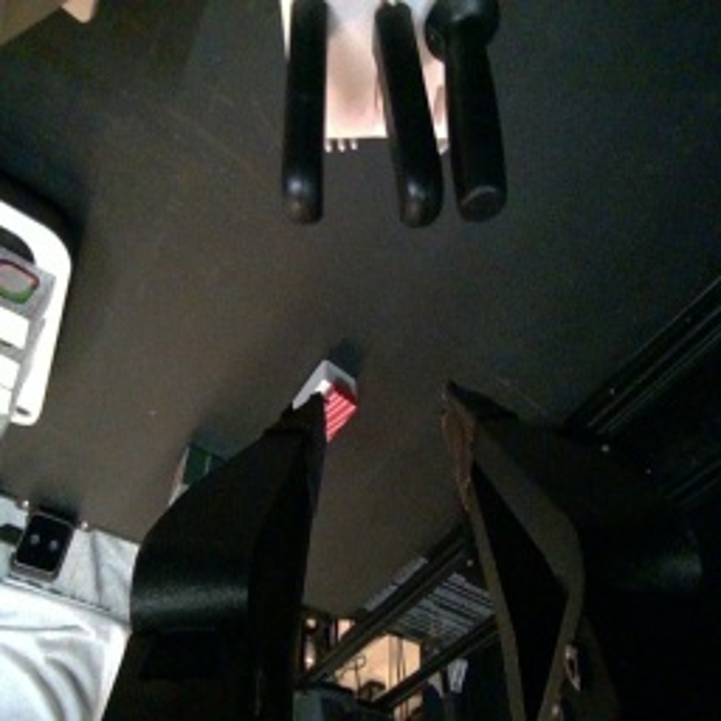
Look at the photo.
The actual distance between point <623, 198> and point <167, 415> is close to 40.8 centimetres.
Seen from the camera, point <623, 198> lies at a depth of 32.5 centimetres.
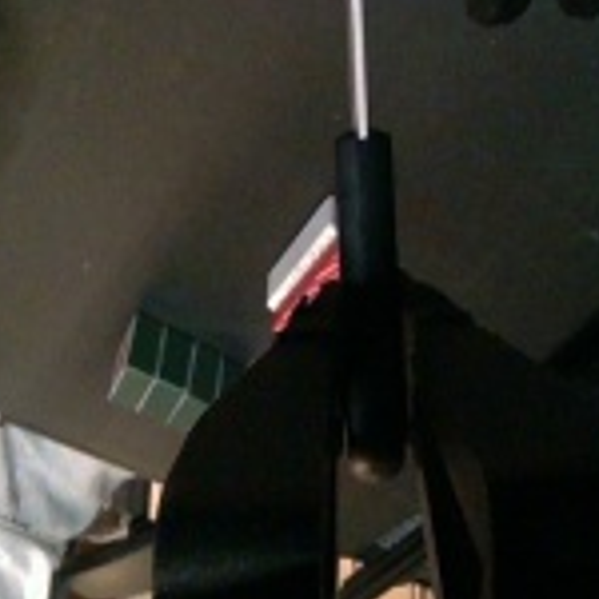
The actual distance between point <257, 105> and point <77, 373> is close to 24.5 centimetres.
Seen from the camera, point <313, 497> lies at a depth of 7.5 centimetres.
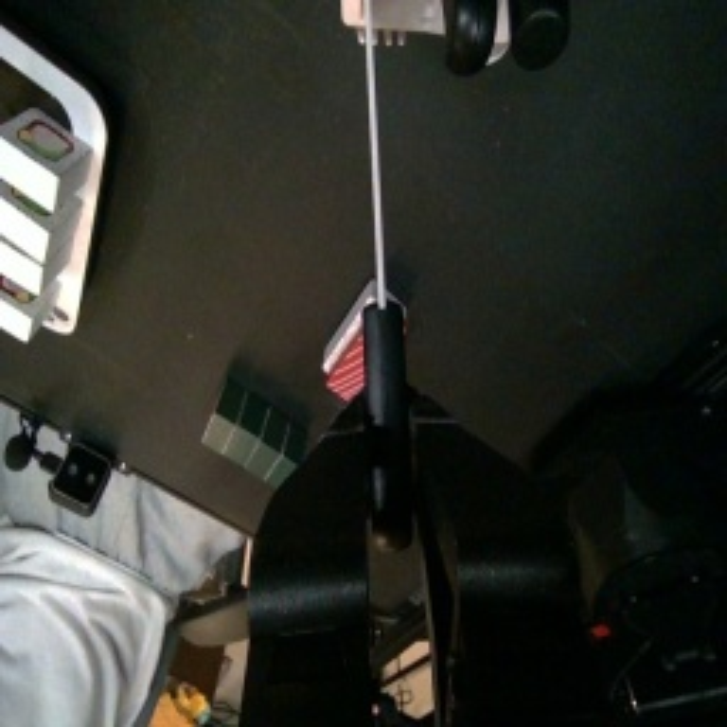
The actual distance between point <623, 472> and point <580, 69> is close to 26.5 centimetres.
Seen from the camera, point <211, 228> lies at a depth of 34.4 centimetres.
